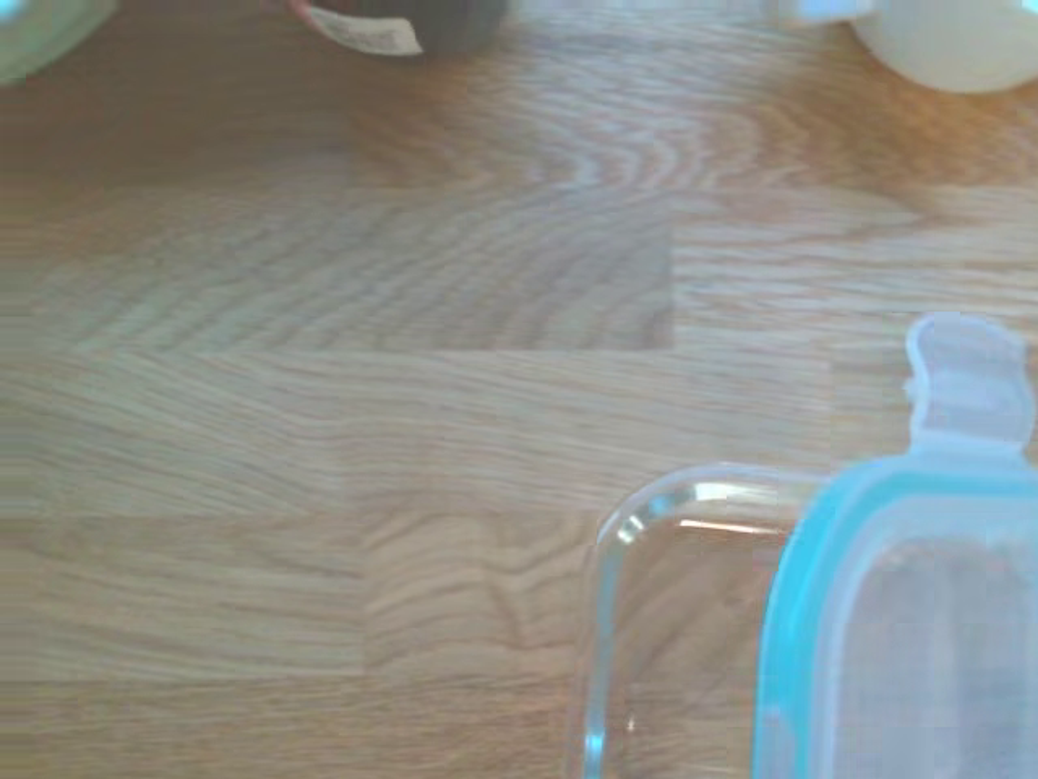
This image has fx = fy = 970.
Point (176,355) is 0 cm above the work surface.
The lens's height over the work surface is 31 cm.
